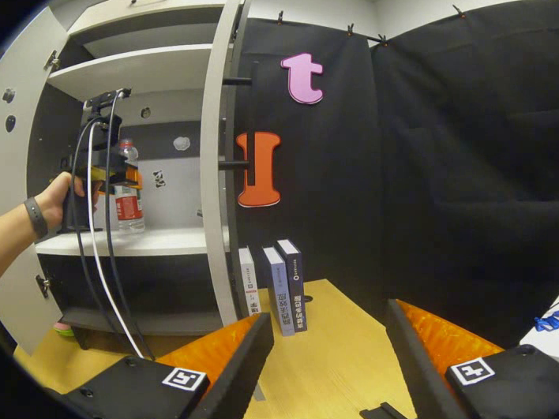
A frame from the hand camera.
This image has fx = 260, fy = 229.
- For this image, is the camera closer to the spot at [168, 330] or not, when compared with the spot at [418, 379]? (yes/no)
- No
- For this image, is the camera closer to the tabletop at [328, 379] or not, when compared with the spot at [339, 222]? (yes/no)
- Yes
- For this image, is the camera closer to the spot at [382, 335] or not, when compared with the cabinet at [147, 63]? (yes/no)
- No
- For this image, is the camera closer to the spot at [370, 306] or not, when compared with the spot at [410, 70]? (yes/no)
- No
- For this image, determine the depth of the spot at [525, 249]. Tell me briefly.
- Maybe 528 millimetres.
